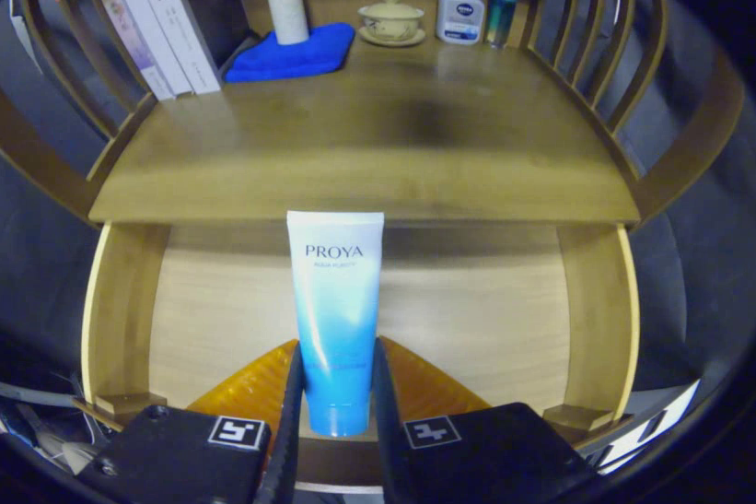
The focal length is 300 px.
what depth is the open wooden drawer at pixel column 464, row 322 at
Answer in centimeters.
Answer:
26.2
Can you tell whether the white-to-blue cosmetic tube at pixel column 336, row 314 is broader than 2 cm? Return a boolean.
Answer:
True
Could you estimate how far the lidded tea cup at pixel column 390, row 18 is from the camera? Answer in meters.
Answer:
0.264
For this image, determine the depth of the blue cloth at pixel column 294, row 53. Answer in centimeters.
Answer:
29.1
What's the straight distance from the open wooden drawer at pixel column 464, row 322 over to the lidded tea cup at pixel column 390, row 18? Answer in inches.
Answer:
15.7
